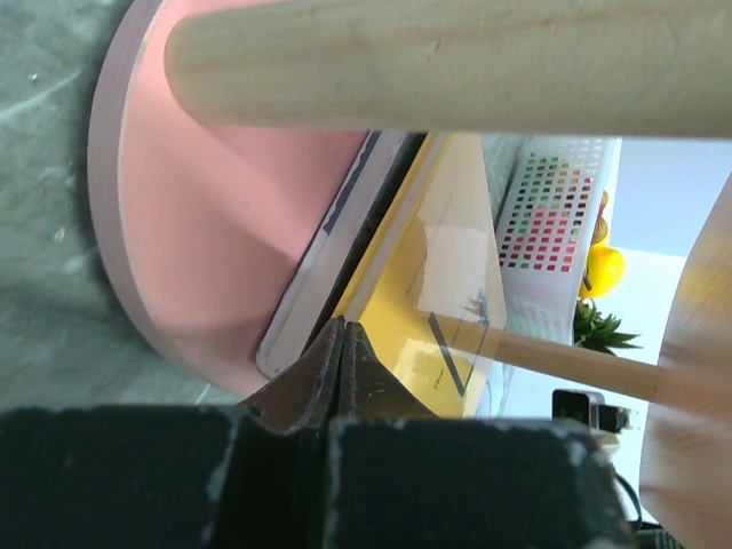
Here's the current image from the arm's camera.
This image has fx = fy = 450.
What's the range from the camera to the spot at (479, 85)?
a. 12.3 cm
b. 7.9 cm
b. 7.9 cm
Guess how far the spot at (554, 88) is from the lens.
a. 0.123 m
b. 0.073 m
b. 0.073 m
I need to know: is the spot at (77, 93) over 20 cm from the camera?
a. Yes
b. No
b. No
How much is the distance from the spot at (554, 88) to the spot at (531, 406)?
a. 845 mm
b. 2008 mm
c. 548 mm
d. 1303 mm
a. 845 mm
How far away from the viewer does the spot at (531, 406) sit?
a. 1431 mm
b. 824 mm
b. 824 mm
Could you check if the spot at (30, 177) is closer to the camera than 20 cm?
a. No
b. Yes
b. Yes
